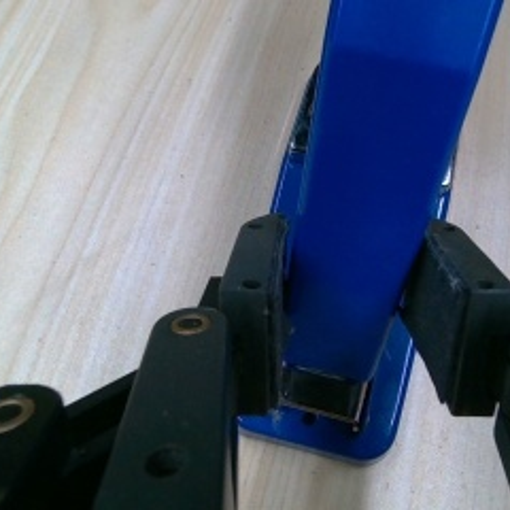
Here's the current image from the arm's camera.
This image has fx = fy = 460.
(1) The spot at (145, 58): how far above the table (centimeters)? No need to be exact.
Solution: 0
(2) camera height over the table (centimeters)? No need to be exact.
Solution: 14
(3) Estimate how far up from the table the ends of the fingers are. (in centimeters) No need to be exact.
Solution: 4
